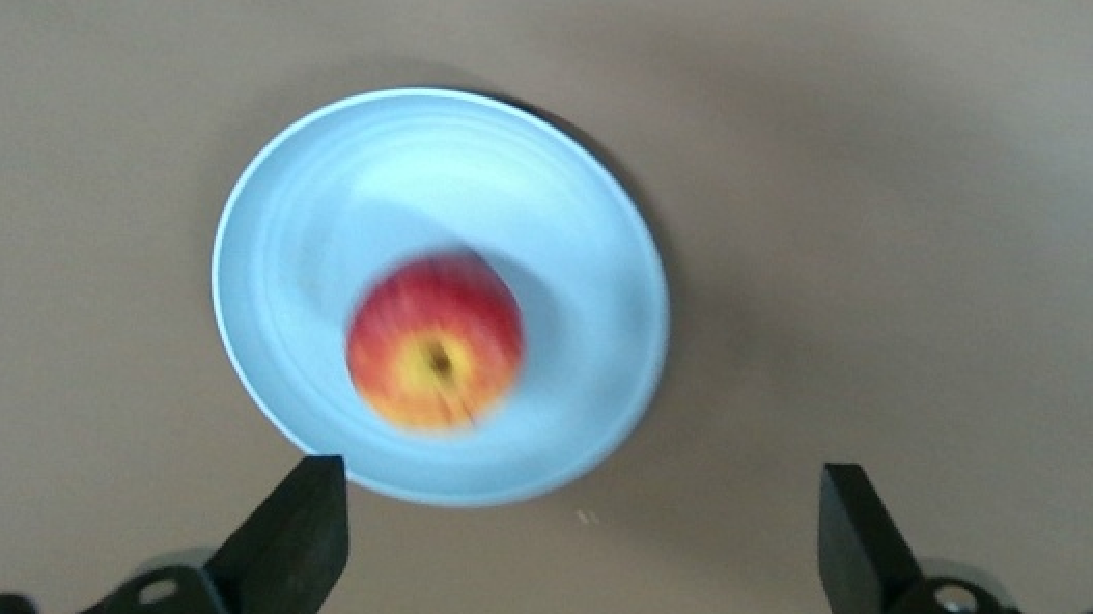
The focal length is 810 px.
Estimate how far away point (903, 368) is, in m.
0.381
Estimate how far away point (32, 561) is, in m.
0.442
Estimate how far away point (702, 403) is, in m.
0.391
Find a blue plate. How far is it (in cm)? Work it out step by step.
Location: (386, 177)
Edge pixels: (214, 296), (666, 296)
Apparent size = 666 - 214 = 452 px
Real size ≈ 20.0 cm
Distance from the camera = focal length * real size / apparent size = 810 * 20.0 / 452 = 35.8 cm
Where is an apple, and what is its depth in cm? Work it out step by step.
Location: (436, 330)
Edge pixels: (373, 408), (500, 281)
Apparent size = sqrt((500 - 373)^2 + (408 - 281)^2) = 180 px
Real size ≈ 7.0 cm
Distance from the camera = focal length * real size / apparent size = 810 * 7.0 / 180 = 31.5 cm
